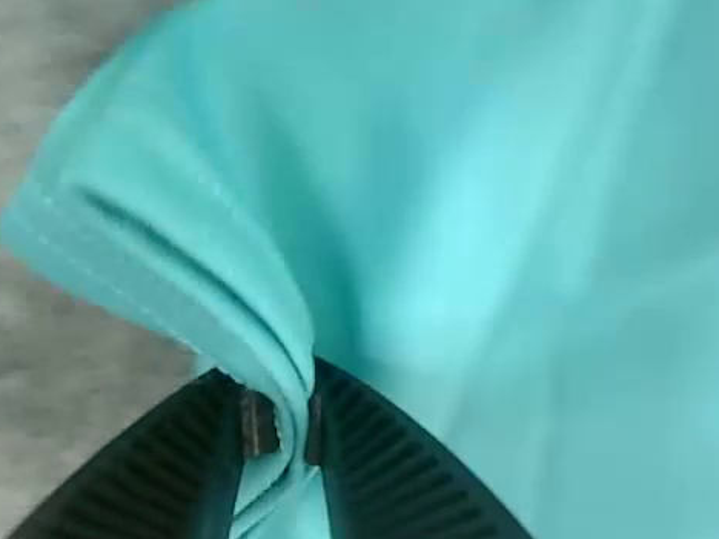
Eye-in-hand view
As seen in the photo, which lies farther from the camera: the point at [470, 515] or the point at [618, 77]?
Options: the point at [618, 77] | the point at [470, 515]
the point at [618, 77]
Estimate the camera's range to the point at [555, 82].
Options: 0.238 metres | 0.113 metres
0.113 metres
depth of the point at [217, 208]
Options: 0.117 metres | 0.064 metres
0.117 metres
From where this photo was taken, how far away is the point at [380, 238]?
Options: 0.075 metres | 0.205 metres | 0.124 metres
0.124 metres
depth from camera for the point at [289, 424]
Options: 0.026 metres | 0.123 metres | 0.271 metres | 0.056 metres
0.123 metres
Guess how far the point at [504, 158] is from the lens.
Options: 0.118 metres | 0.025 metres | 0.055 metres | 0.012 metres
0.118 metres
